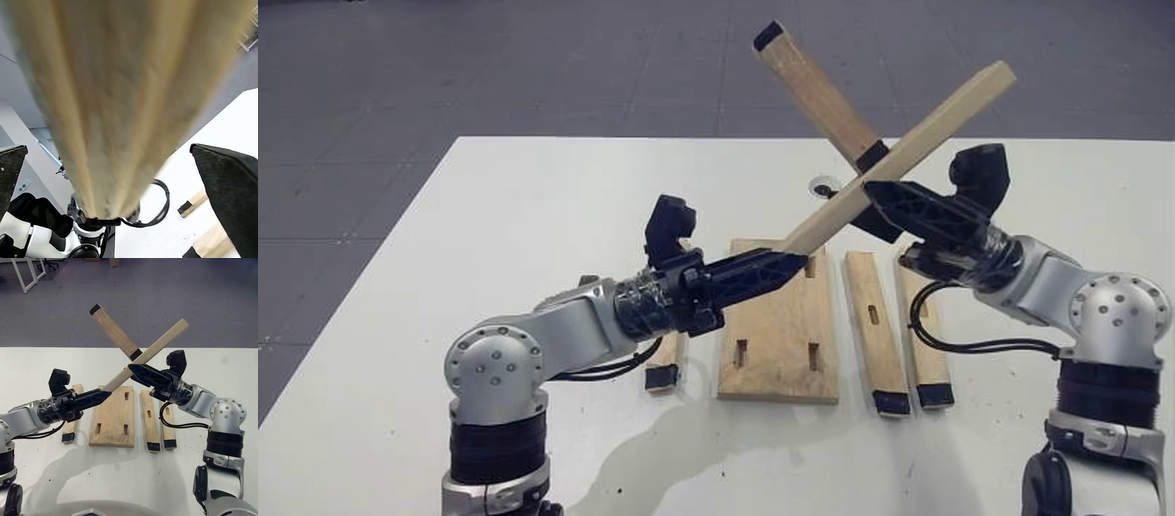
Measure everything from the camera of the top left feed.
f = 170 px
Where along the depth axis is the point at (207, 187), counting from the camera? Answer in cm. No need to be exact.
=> 8 centimeters
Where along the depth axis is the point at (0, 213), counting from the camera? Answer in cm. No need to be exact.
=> 6 centimeters
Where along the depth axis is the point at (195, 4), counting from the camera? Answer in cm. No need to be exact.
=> 6 centimeters
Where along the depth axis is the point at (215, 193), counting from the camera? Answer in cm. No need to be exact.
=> 8 centimeters
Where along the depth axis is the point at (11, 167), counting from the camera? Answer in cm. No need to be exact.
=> 7 centimeters
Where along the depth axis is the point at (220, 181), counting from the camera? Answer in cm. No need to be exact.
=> 8 centimeters
